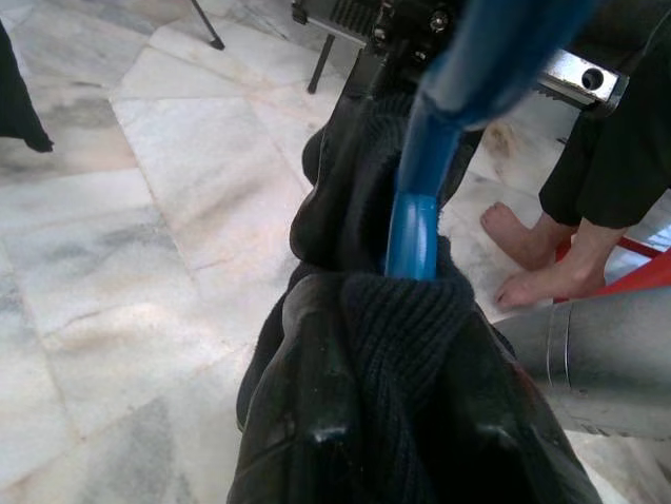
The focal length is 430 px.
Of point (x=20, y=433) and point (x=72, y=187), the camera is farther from point (x=72, y=187).
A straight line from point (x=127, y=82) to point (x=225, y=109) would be 258 millimeters long.
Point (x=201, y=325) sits 814 millimeters from the camera.
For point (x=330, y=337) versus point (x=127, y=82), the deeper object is point (x=127, y=82).
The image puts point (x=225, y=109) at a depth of 1107 millimeters.
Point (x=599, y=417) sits 277 millimeters from the camera.
